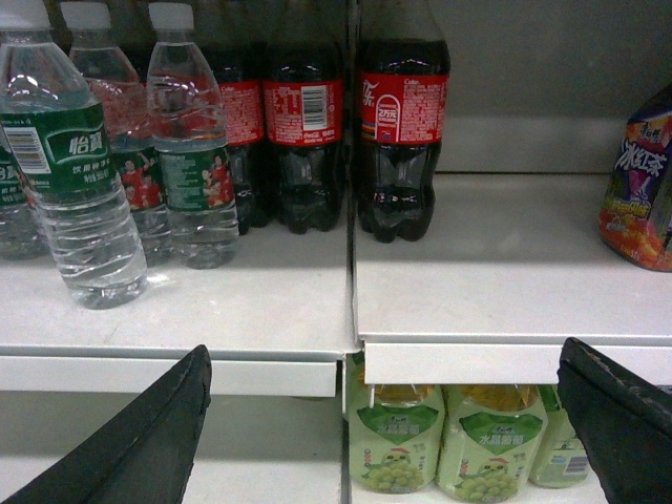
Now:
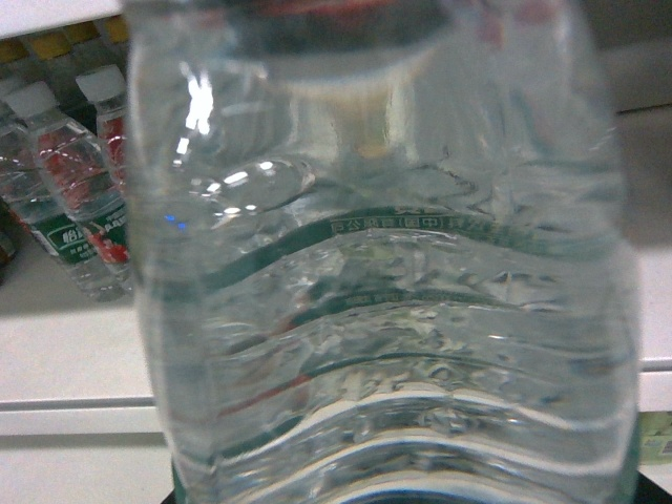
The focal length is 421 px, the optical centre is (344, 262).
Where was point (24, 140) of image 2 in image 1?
out of view
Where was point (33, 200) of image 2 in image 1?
out of view
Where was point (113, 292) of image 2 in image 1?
[30, 250]
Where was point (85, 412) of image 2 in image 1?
out of view
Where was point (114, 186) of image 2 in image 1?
hidden
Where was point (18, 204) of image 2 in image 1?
out of view
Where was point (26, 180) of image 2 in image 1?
out of view
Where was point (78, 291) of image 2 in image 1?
out of view
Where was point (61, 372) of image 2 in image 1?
out of view
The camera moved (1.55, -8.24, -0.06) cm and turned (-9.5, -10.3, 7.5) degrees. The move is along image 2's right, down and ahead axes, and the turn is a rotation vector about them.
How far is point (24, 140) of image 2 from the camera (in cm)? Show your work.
Same point in image 1: out of view, so can't triangulate
Estimated depth ~ 36.8 cm
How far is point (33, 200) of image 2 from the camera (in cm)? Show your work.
Same point in image 1: out of view, so can't triangulate
Estimated depth ~ 38.3 cm
